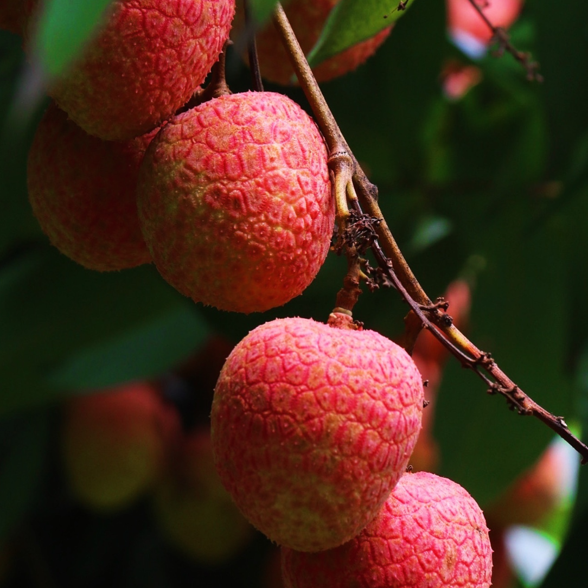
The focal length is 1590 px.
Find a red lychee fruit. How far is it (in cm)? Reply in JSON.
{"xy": [314, 428], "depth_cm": 22.9}
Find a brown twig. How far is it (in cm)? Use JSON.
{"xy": [496, 30], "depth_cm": 31.5}
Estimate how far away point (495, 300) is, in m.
0.406
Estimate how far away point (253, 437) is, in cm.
23.1
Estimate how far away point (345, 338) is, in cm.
23.7
